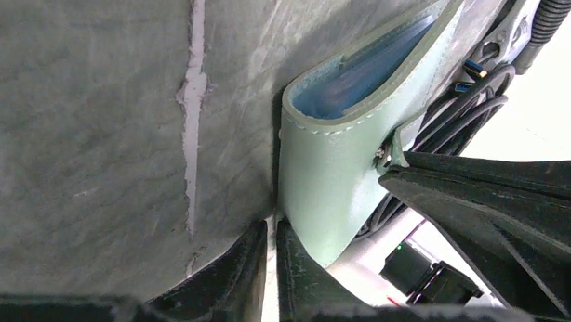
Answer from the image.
Seen from the camera, which is farther off, point (351, 177) or point (317, 131)?
point (351, 177)
Now determine: point (87, 168) or point (306, 266), which is farther from the camera?
point (306, 266)
what depth is point (245, 226) at
I need it in centimeters. Leave out the unit.
14.2
How far back from the lens is point (435, 262), in centimeters? Leave out the unit.
56.4
How far off is point (352, 247) from whoever took this picture, in centimeters? Leave out the unit.
31.5
